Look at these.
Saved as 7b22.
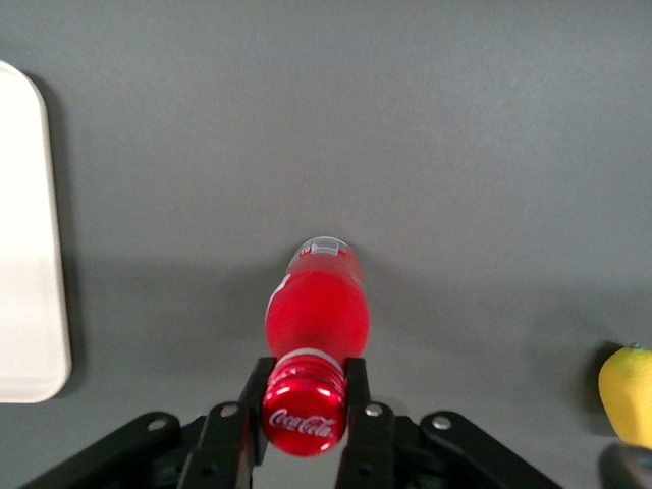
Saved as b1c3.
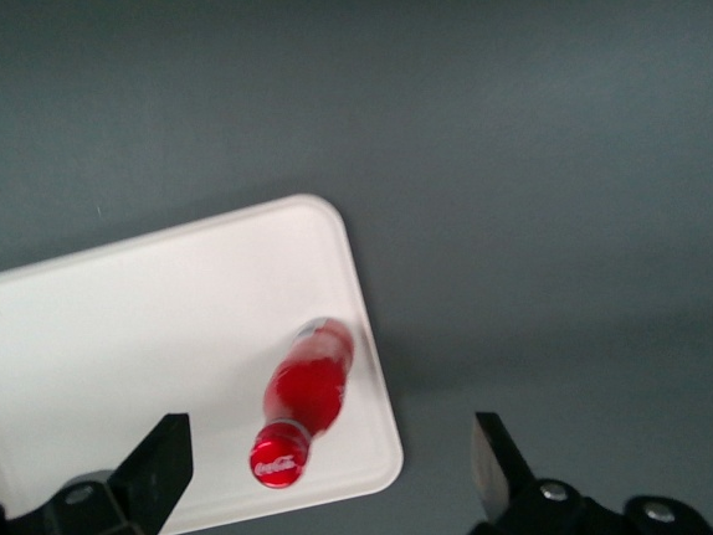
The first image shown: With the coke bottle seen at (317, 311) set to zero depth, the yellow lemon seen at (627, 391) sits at 10.2 cm.
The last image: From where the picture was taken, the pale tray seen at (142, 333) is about 35.4 cm away.
